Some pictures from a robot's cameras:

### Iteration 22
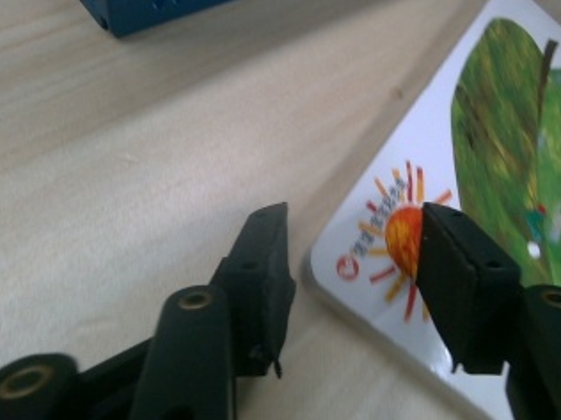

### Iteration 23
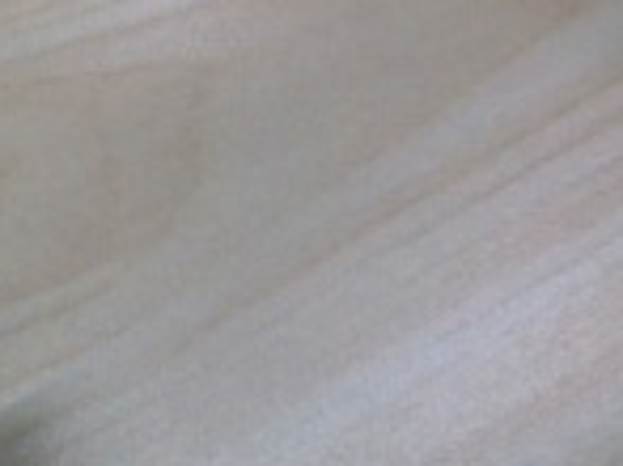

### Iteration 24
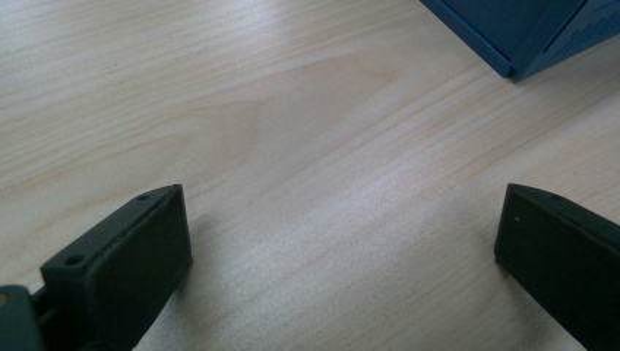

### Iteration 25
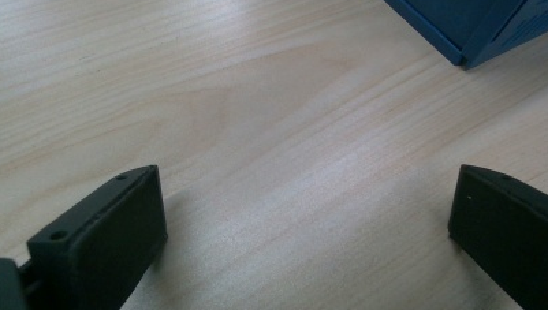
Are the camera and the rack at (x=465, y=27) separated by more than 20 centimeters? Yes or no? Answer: No
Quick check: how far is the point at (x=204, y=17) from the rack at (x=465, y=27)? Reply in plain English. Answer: The point at (x=204, y=17) and the rack at (x=465, y=27) are 11.4 centimeters apart.
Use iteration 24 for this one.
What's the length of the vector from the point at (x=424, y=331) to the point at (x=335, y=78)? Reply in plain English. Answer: The real-world distance between the point at (x=424, y=331) and the point at (x=335, y=78) is approximately 9.4 centimeters.
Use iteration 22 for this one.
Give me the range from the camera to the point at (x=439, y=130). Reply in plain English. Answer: From where the picture was taken, the point at (x=439, y=130) is about 13.7 centimeters away.
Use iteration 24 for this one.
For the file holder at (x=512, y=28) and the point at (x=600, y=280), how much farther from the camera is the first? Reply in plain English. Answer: Subtracting the depth of the point at (x=600, y=280) from that of the file holder at (x=512, y=28) gives 5.9 centimeters.
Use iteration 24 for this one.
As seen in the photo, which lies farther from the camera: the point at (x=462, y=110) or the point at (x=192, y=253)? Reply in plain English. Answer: Between the point at (x=192, y=253) and the point at (x=462, y=110), the one that lies farther from the camera is the point at (x=462, y=110).
